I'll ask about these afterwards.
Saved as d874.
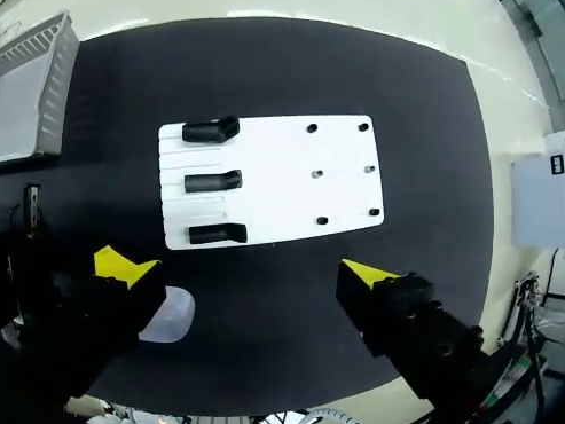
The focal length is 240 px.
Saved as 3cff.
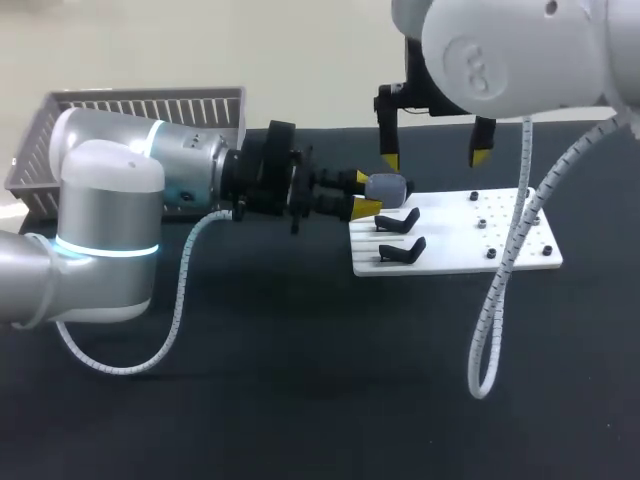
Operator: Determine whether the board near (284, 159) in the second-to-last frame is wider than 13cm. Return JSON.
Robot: {"estimate": true}
